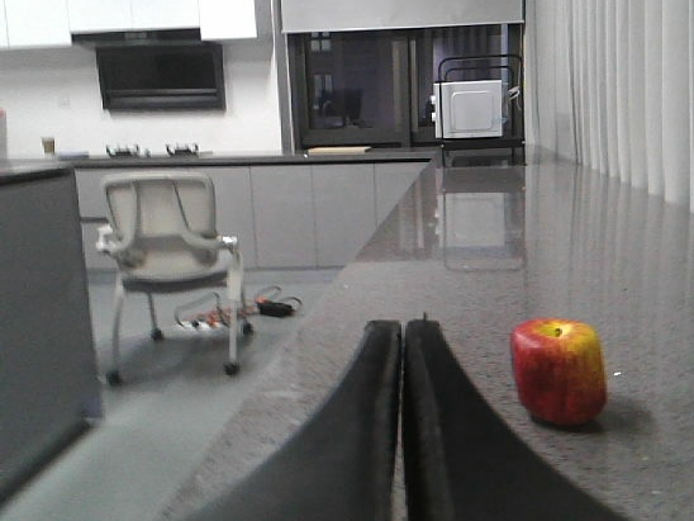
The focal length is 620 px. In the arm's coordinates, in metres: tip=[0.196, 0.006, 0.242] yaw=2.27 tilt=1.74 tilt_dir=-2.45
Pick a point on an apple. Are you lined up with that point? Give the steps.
Apple: pixel (557, 370)
Going straight down, the gripper lands: below the image
Gap right in the image ~ 0.107 m
Gap up in the image ~ 0.276 m
Image right, in the arm's axes = (cos(yaw), sin(yaw)) = (cos(2.27), sin(2.27)) = (-0.644, 0.765)
Image up, in the arm's axes = (-sin(yaw), cos(yaw)) = (-0.765, -0.644)
Move = gap right * image right + gap up * image up = 0.107 * (-0.644, 0.765) + 0.276 * (-0.765, -0.644) = (-0.280, -0.096) m
Goal = tip + move = (0.196, 0.006) + (-0.280, -0.096) = (-0.084, -0.090) m
Length of the move = sqrt((-0.280)**2 + (-0.096)**2) = 0.296 m
Lined up (within 0.02 m)? 0.296 >= 0.02, so no
